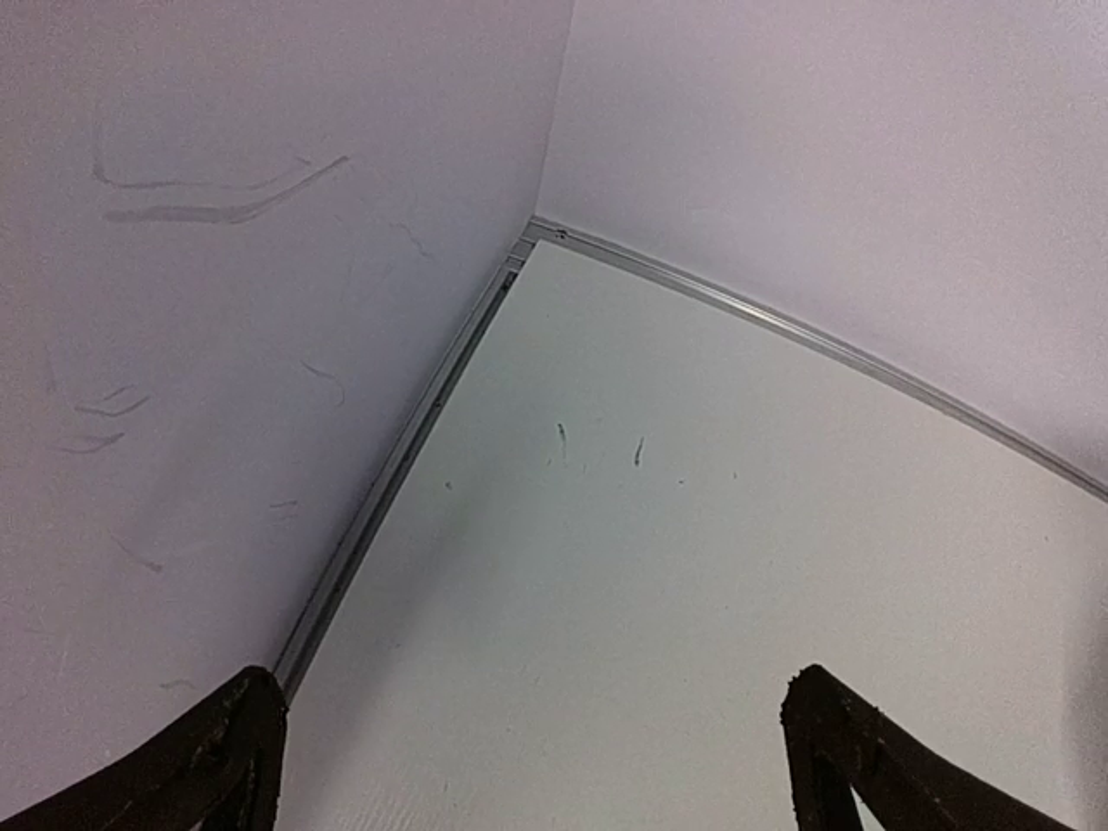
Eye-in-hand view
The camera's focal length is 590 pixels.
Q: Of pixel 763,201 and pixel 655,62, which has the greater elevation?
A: pixel 655,62
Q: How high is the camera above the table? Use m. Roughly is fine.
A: about 0.39 m
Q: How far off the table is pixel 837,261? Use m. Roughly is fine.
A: about 0.08 m
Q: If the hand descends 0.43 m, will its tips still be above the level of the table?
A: no
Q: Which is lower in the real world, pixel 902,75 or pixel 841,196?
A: pixel 841,196
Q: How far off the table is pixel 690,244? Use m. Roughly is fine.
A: about 0.02 m
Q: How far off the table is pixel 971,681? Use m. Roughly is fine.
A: about 0.00 m
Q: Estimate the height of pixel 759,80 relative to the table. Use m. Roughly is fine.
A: about 0.21 m
